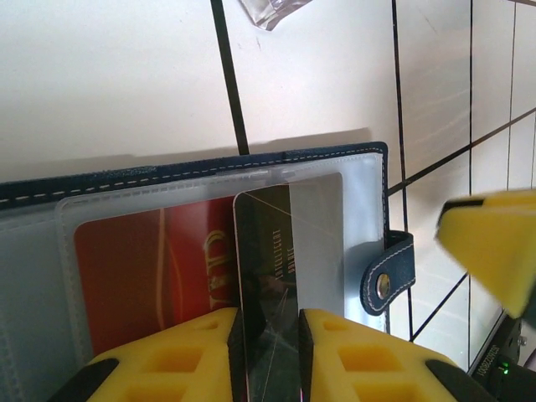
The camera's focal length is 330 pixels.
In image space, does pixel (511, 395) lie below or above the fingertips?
below
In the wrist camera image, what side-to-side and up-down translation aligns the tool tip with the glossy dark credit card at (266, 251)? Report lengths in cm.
0.1 centimetres left; 1.5 centimetres up
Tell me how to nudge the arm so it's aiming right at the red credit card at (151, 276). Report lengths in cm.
2.9 centimetres left; 2.2 centimetres up
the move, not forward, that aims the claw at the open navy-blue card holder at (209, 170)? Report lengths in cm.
1.7 centimetres left; 4.1 centimetres up
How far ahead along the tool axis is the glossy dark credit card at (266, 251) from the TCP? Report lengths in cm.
1.4 centimetres
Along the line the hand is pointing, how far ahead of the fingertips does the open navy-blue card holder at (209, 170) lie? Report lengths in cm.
1.5 centimetres
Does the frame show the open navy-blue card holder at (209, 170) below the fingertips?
no
